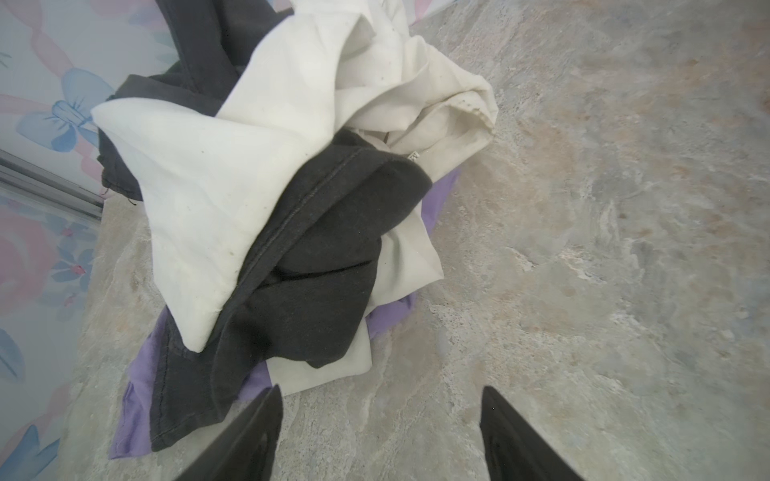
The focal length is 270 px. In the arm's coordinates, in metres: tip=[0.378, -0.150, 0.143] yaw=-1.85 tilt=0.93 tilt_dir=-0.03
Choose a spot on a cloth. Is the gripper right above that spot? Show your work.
Cloth: pixel (129, 445)
Where the gripper would land: (429, 388)
Gap right in the picture: about -0.299 m
Gap up in the picture: about -0.048 m
Picture right, in the arm's axes = (cos(yaw), sin(yaw)) = (cos(-1.85), sin(-1.85)) = (-0.276, -0.961)
Picture up, in the arm's axes = (-sin(yaw), cos(yaw)) = (0.961, -0.276)
Move = gap right * picture right + gap up * picture up = -0.299 * (-0.276, -0.961) + (-0.048) * (0.961, -0.276) = (0.036, 0.301) m
Goal = tip + move = (0.378, -0.150) + (0.036, 0.301) = (0.414, 0.151) m
Distance to move = sqrt(0.036^2 + 0.301^2) = 0.303 m
Lined up (within 0.02 m)? 0.303 >= 0.02, so no
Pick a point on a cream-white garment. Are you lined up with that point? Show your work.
Cream-white garment: pixel (359, 59)
Where the gripper would land: (429, 388)
Gap right in the picture: about -0.009 m
Gap up in the picture: about 0.171 m
Picture right, in the arm's axes = (cos(yaw), sin(yaw)) = (cos(-1.85), sin(-1.85)) = (-0.276, -0.961)
Picture up, in the arm's axes = (-sin(yaw), cos(yaw)) = (0.961, -0.276)
Move = gap right * picture right + gap up * picture up = -0.009 * (-0.276, -0.961) + 0.171 * (0.961, -0.276) = (0.167, -0.039) m
Goal = tip + move = (0.378, -0.150) + (0.167, -0.039) = (0.545, -0.189) m
Distance to move = sqrt(0.167^2 + (-0.039)^2) = 0.171 m
Lined up (within 0.02 m)? 0.171 >= 0.02, so no
